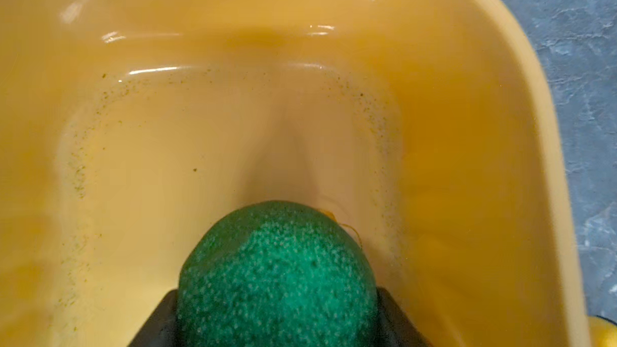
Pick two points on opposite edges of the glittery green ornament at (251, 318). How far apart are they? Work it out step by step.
Real size ≈ 4.7 cm
Opposite edges: (178, 318), (375, 318)
Size in pixels = 375 - 178 = 197 px
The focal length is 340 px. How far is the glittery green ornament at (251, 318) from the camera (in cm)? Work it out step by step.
Distance = focal length · real size / size in pixels = 340 · 4.7 / 197 = 8.1 cm
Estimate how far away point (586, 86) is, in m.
0.160
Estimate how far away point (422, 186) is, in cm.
13.1
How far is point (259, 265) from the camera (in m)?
0.079
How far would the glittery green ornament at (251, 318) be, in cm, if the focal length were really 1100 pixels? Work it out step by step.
Distance = focal length · real size / size in pixels = 1100 · 4.7 / 197 = 26.2 cm
